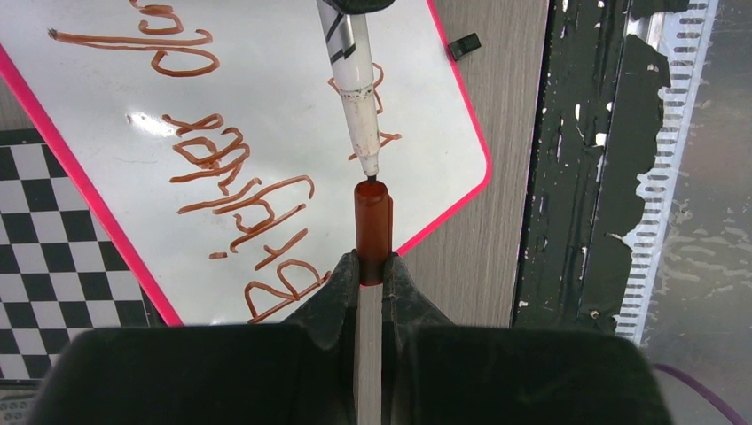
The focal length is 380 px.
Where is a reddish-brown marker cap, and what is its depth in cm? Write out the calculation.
Location: (372, 194)
Endpoints: (356, 233), (391, 232)
Span in pixels = √((391 − 356)² + (233 − 232)²) = 35 px
Physical span ≈ 1.2 cm
Distance from the camera = focal length × physical span / span in pixels = 380 × 1.2 / 35 = 13.0 cm
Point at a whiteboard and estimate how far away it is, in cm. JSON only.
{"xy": [97, 93], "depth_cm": 17.4}
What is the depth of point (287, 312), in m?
0.221
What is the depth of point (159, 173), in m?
0.187
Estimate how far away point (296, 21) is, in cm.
23.7
